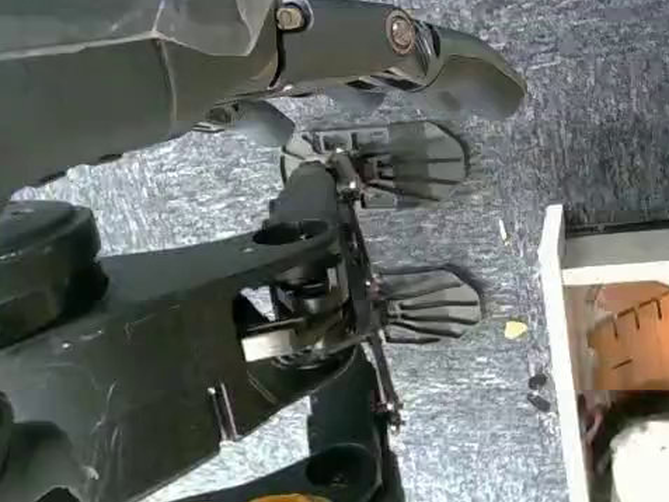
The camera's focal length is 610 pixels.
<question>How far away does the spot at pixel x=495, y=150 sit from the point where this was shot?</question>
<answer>30.5 in</answer>
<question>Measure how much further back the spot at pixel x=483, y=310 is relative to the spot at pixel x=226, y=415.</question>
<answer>21.1 in</answer>
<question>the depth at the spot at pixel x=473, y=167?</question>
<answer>31.2 in</answer>
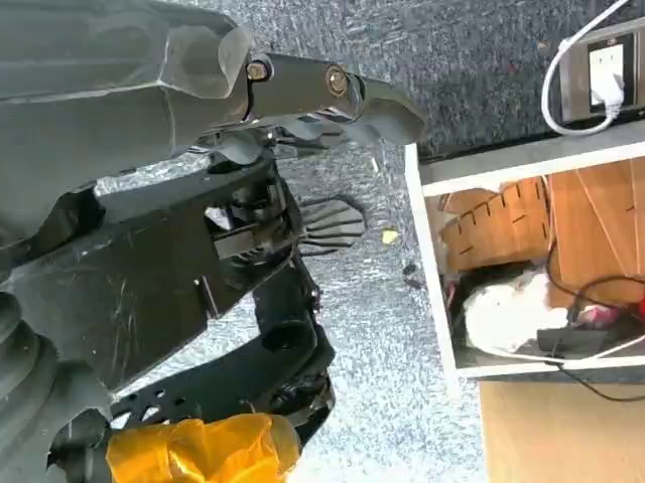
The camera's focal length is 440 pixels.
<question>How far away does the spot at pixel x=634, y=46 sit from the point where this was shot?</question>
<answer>25.9 in</answer>
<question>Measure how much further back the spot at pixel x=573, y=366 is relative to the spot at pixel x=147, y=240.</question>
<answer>19.4 in</answer>
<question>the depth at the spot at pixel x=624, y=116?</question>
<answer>27.2 in</answer>
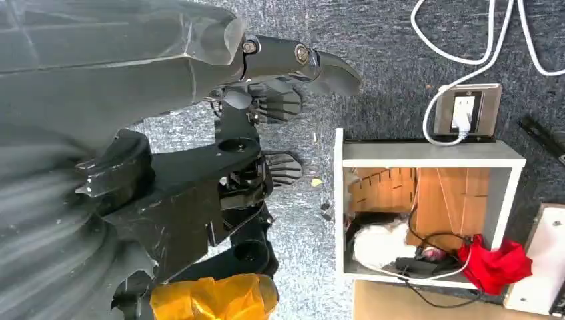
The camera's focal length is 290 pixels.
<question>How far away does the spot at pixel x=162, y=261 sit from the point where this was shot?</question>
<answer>10.9 in</answer>
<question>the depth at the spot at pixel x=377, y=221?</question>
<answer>32.9 in</answer>
